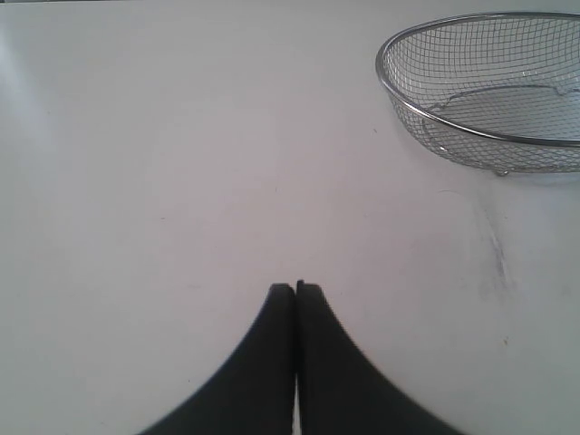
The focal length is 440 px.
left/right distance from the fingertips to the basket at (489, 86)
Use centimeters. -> Right by 19.8 centimeters
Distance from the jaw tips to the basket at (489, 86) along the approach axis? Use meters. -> Approximately 0.357 meters
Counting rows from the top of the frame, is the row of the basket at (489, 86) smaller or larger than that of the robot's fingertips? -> Smaller
